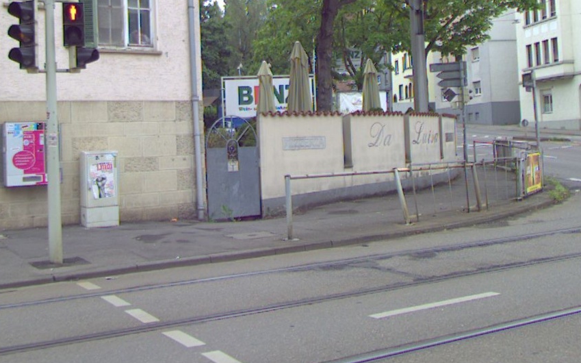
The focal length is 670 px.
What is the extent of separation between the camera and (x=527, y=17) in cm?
5596

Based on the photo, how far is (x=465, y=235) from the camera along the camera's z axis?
33.4 feet

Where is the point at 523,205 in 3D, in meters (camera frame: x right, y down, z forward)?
(4.46, 0.41, 13.78)

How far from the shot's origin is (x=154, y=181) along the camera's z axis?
12.5 m

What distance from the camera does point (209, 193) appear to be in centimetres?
1344

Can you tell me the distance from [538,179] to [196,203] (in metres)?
9.62

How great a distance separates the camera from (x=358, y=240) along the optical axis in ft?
33.1

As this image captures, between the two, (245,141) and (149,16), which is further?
(245,141)

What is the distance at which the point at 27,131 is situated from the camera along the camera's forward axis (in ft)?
35.3

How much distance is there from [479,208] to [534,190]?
3849 mm

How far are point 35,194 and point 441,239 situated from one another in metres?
6.57

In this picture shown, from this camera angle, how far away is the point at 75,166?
11559mm

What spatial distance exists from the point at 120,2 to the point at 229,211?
4537mm

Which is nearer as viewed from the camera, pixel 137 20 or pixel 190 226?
pixel 190 226

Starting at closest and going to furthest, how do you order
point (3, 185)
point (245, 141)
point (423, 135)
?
point (3, 185), point (245, 141), point (423, 135)

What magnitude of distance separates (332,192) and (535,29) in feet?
148

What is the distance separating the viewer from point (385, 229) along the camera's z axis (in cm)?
1069

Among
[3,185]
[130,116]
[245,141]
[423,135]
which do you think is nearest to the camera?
[3,185]

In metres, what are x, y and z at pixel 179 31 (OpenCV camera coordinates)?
(-2.15, -2.78, 12.68)

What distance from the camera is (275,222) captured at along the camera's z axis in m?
11.4

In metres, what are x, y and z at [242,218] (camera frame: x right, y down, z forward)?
(-0.90, 0.63, 12.37)

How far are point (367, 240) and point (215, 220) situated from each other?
2944 mm
